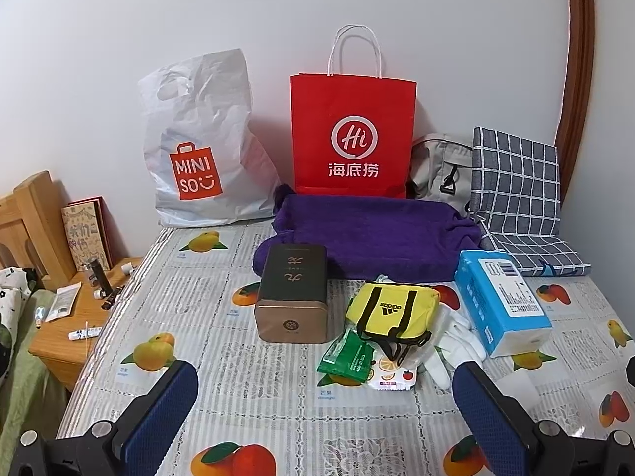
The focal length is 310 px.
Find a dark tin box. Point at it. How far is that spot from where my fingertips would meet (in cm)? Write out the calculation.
Where the fingertips would meet: at (325, 355), depth ≈ 13.1 cm
Dark tin box: at (292, 296), depth ≈ 33.8 cm
Forward = object depth − fingertip depth = 33.8 − 13.1 = 20.7 cm
Right of the fingertips ≈ -3.7 cm
Down from the fingertips ≈ -1.2 cm
Straight-line distance = √(forward² + right² + down²) = √(20.7² + (-3.7)² + (-1.2)²) = 21.1 cm
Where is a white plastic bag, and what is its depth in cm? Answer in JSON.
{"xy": [204, 145], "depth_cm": 43.1}
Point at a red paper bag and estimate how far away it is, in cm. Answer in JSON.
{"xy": [353, 130], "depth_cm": 51.3}
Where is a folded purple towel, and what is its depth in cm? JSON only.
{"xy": [366, 239], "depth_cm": 53.4}
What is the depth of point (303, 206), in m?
0.581
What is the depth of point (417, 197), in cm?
65.1
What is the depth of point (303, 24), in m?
0.468
